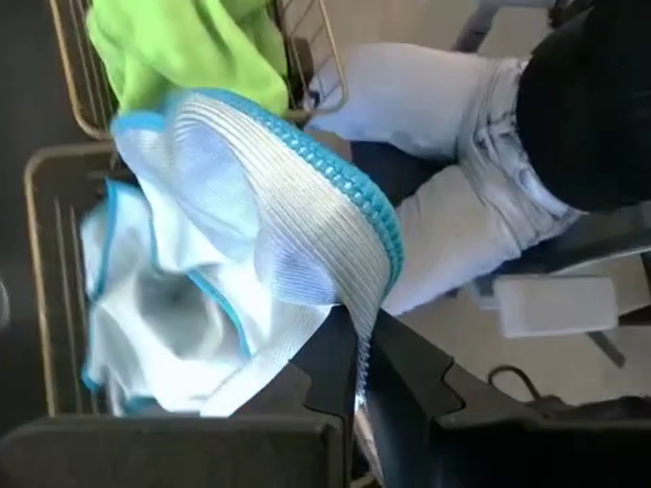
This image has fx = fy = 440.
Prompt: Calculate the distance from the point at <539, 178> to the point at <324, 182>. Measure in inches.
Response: It's about 30.1 in.

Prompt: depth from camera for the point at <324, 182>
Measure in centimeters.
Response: 9.6 cm.

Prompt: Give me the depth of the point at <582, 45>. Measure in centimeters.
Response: Approximately 67.9 cm.

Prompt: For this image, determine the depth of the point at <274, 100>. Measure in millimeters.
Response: 355 mm from the camera.

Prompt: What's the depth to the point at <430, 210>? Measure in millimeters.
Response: 795 mm or so.

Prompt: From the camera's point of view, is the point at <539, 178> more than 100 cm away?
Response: No

